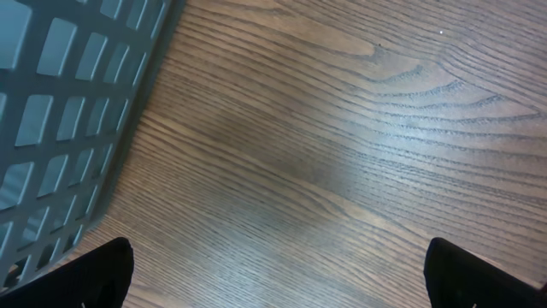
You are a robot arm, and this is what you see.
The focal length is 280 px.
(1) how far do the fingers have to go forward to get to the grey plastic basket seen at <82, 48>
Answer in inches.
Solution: 3.2 inches.
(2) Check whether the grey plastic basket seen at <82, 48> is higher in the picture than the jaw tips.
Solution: Yes.
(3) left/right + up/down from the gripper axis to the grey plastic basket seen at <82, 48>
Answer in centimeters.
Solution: Left 9.9 centimeters; up 5.9 centimeters.
